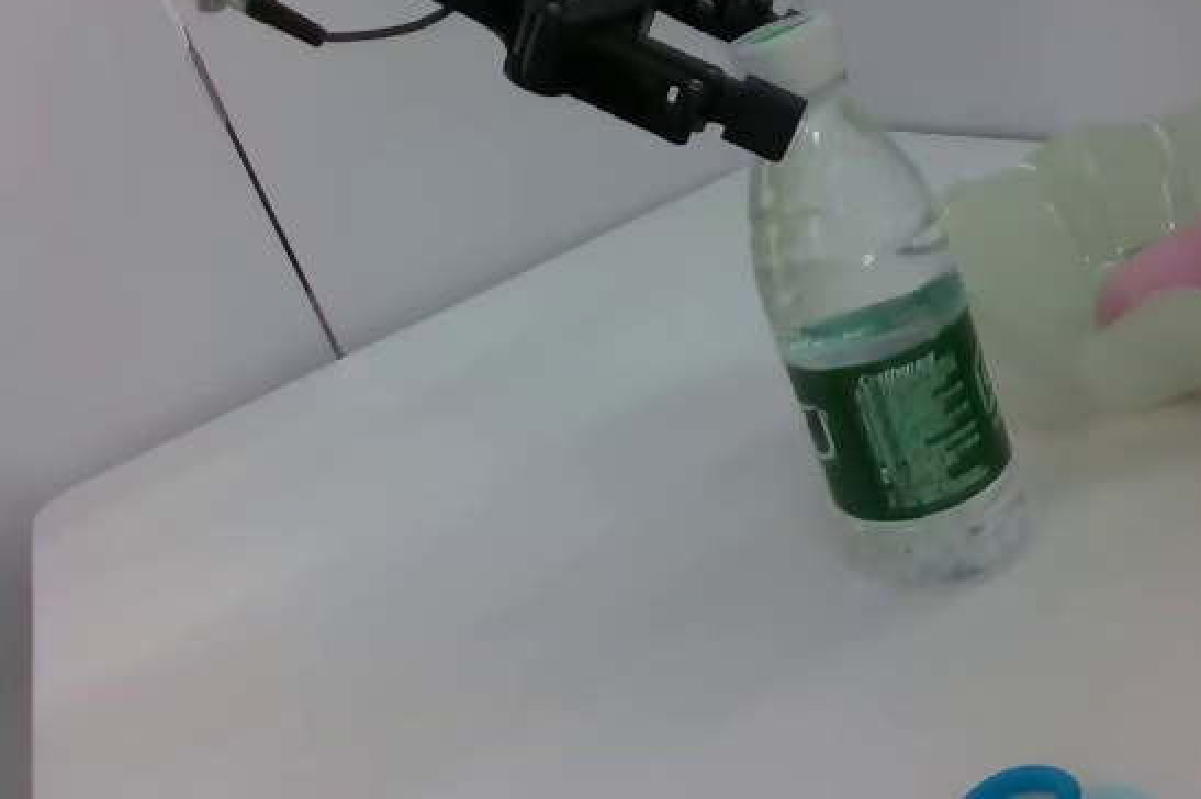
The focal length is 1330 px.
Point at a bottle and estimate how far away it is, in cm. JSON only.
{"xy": [857, 273], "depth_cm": 38.4}
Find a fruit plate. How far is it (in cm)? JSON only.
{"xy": [1041, 229], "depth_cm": 57.8}
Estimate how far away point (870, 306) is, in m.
0.38
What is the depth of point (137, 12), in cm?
80.7
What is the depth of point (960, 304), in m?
0.40
